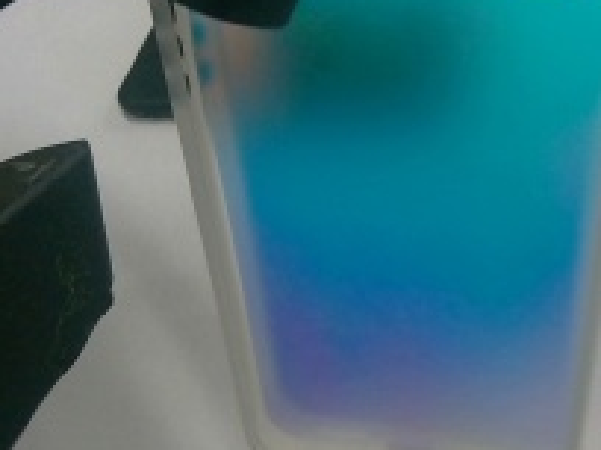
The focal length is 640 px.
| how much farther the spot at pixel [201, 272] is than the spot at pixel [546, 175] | 15.5 centimetres |
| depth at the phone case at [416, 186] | 11.3 centimetres |
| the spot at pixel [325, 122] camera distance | 10.9 centimetres |
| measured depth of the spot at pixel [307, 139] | 11.2 centimetres |
